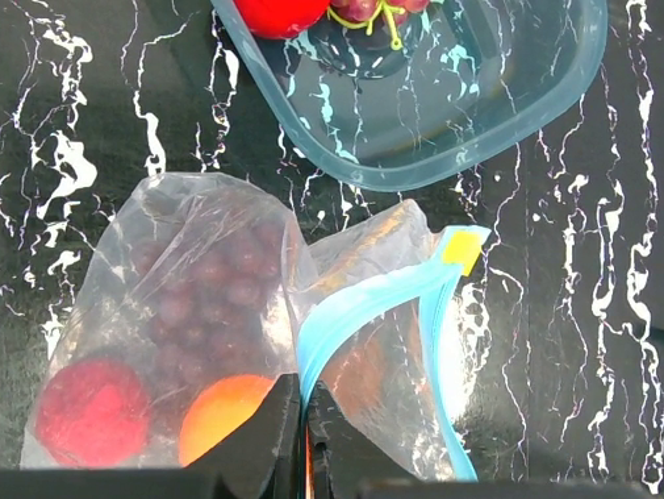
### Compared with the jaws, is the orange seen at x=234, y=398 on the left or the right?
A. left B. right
A

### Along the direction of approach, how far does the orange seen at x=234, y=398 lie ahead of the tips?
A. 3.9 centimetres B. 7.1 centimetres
B

